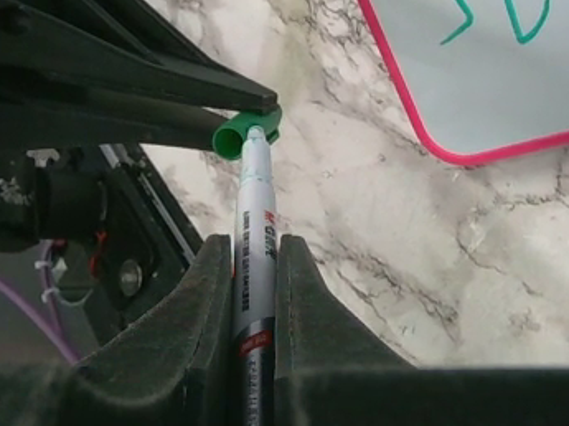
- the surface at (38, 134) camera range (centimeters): 18.9
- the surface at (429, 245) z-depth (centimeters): 37.6
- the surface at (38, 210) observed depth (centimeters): 53.8
